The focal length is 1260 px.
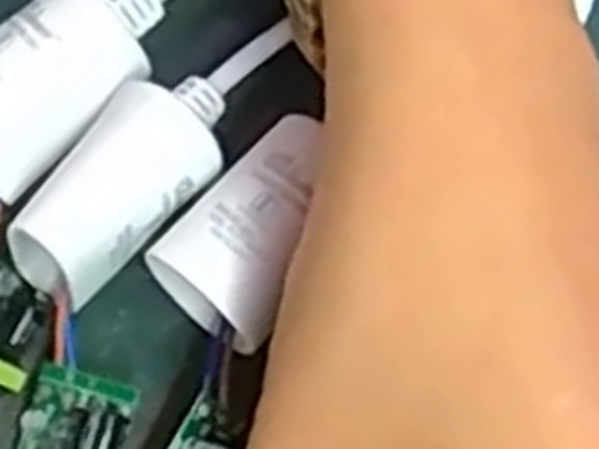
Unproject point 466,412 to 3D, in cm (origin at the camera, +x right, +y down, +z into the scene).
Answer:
(2.4, 2.7, 18.2)

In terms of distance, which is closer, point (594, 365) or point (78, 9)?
point (594, 365)

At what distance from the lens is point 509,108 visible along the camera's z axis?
0.199 metres

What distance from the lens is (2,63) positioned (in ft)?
0.836

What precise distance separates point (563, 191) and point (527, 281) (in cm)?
1.9

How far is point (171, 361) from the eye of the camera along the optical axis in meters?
0.260

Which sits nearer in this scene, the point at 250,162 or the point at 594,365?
the point at 594,365

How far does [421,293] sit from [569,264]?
0.078 ft

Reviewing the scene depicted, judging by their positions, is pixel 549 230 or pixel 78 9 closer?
pixel 549 230

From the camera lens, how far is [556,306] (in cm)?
18.7

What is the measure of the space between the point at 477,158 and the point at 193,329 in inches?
3.56

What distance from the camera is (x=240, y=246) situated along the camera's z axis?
24.0cm

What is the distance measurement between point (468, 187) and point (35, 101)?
0.105 m

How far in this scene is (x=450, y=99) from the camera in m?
0.195

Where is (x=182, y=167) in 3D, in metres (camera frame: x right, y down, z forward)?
(-0.023, -0.011, 0.248)

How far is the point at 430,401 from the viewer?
184 millimetres

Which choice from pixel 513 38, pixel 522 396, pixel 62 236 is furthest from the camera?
pixel 62 236

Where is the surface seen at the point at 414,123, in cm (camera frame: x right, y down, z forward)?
(1.8, -1.6, 19.2)

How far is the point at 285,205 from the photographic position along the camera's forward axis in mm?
241

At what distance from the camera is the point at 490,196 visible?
189mm

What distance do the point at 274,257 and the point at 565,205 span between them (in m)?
0.063

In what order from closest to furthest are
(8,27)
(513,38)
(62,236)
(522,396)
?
(522,396) → (513,38) → (62,236) → (8,27)

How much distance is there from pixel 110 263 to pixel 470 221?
0.285 feet
